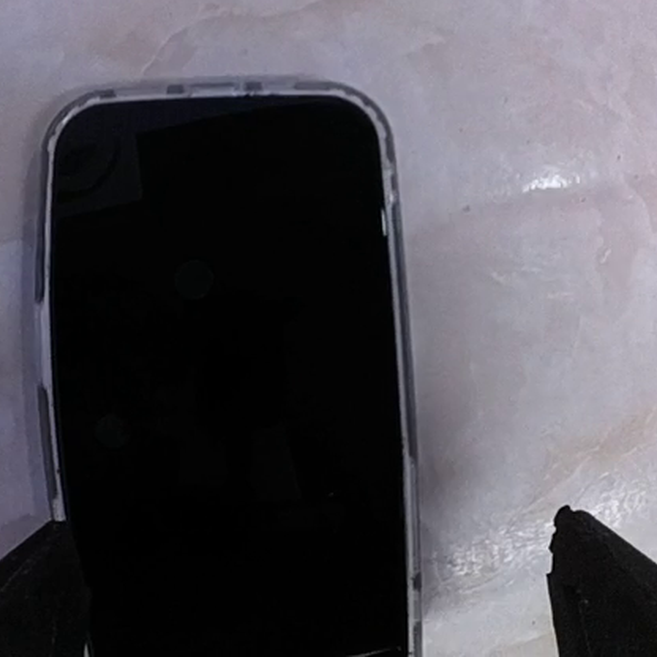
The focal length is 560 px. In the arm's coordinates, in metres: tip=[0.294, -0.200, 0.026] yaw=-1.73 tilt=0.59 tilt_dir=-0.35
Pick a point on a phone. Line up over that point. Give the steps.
Phone: pixel (225, 395)
Spot straight below the gripper: (306, 527)
Offset right in the picture ≈ -0.016 m
Offset up in the picture ≈ 0.030 m
Picture right, in the arm's axes = (cos(yaw), sin(yaw)) = (cos(-1.73), sin(-1.73)) = (-0.159, -0.987)
Picture up, in the arm's axes = (-sin(yaw), cos(yaw)) = (0.987, -0.159)
Move = offset right · picture right + offset up · picture up = -0.016 · (-0.159, -0.987) + 0.030 · (0.987, -0.159) = (0.032, 0.011) m
Goal = tip + move = (0.294, -0.200) + (0.032, 0.011) = (0.326, -0.189) m
Length of the move = √(0.032² + 0.011²) = 0.034 m
Already lined up (within 0.02 m)? 0.034 ≥ 0.02, so no
